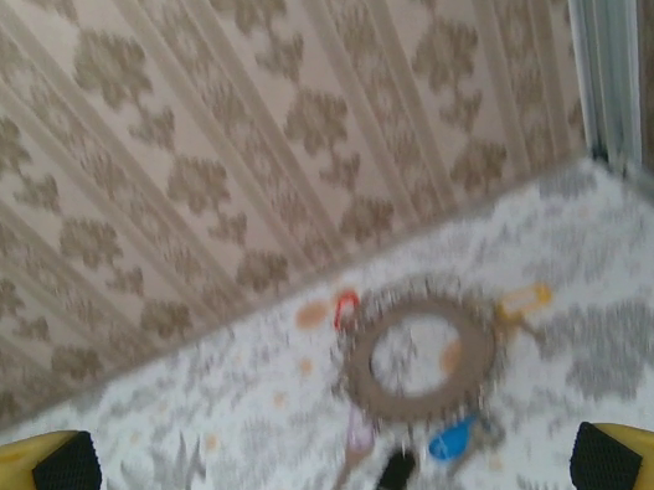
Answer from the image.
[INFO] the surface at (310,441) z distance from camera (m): 0.42
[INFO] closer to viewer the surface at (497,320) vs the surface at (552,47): surface at (497,320)
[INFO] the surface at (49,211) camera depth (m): 0.51
